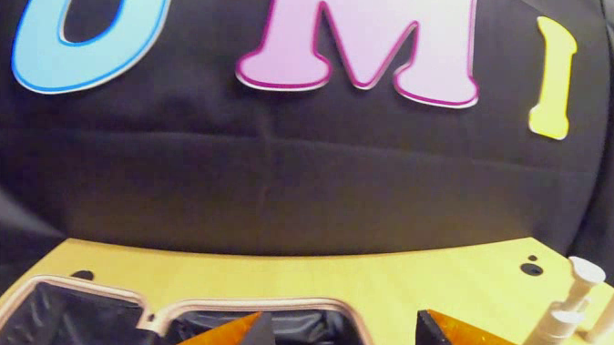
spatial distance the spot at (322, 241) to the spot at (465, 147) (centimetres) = 30.5
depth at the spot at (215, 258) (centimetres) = 48.2
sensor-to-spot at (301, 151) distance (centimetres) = 40.4
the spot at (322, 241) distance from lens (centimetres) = 47.5
